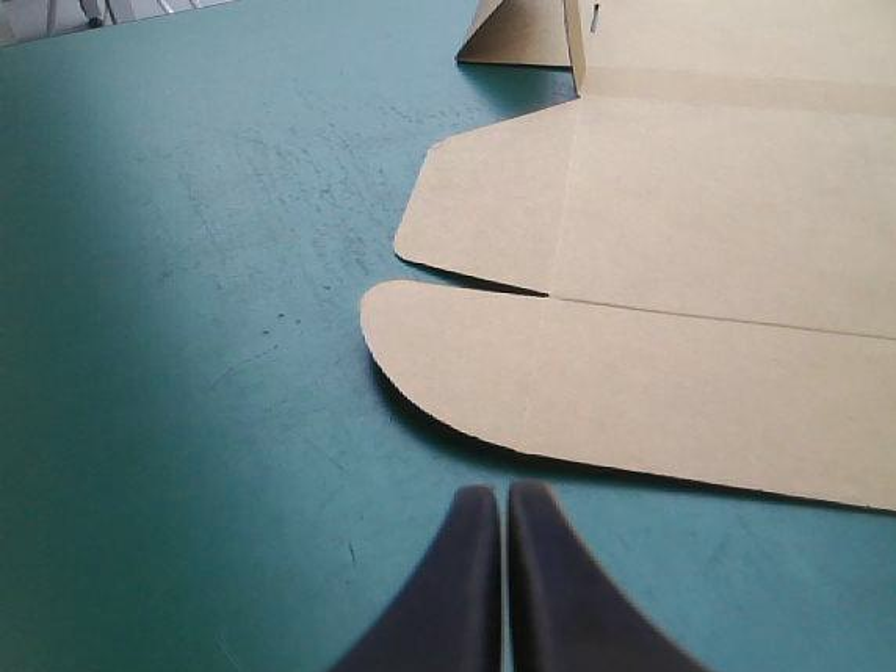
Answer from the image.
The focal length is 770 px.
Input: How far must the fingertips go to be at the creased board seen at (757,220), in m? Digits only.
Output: 0.390
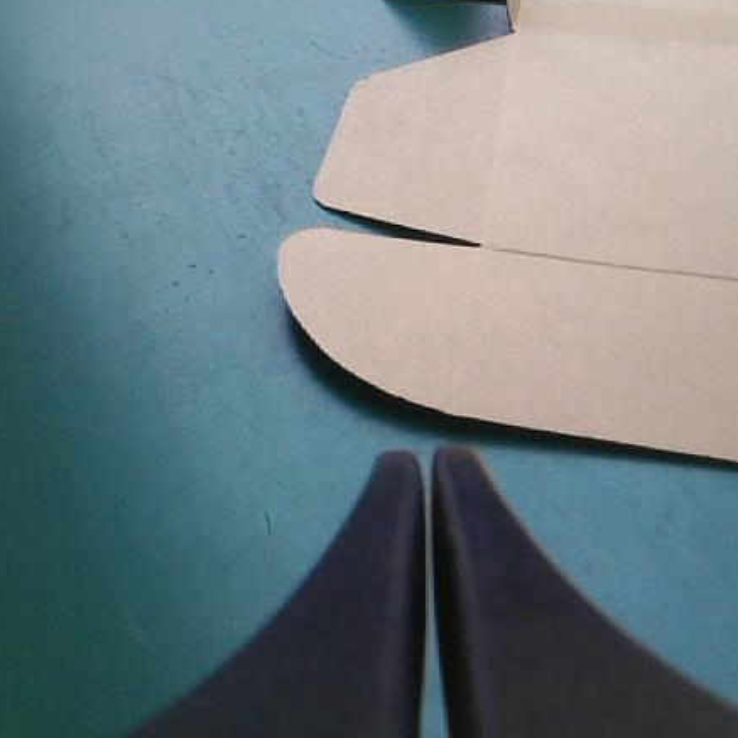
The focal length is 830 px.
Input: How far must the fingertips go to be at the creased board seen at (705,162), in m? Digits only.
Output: 0.392
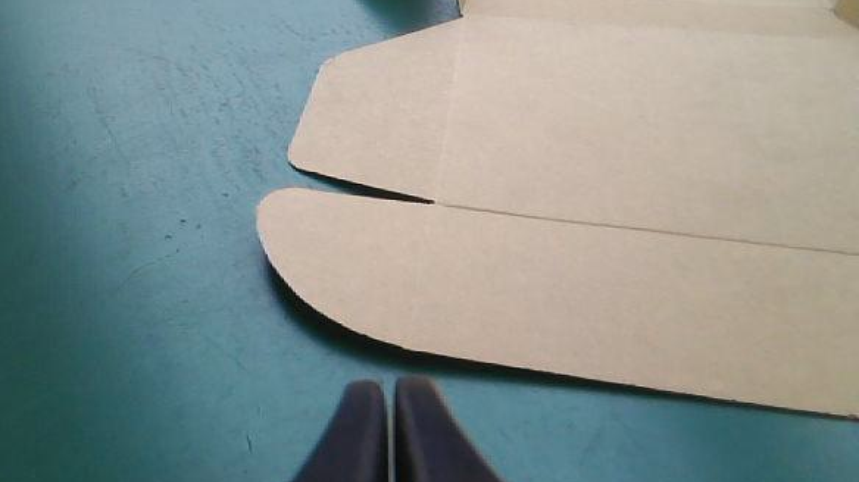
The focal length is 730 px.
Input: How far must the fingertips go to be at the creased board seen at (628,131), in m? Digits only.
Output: 0.390
